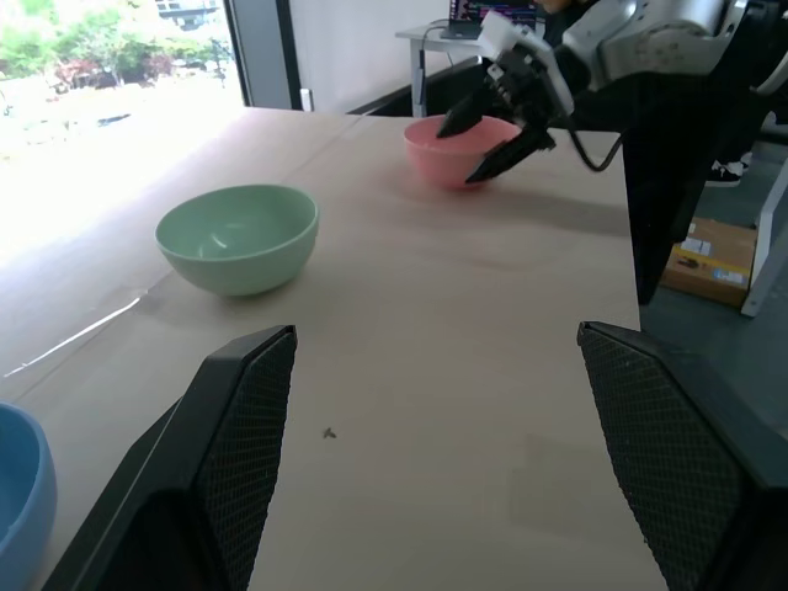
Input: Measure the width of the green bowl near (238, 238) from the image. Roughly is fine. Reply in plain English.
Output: Something like 125mm.
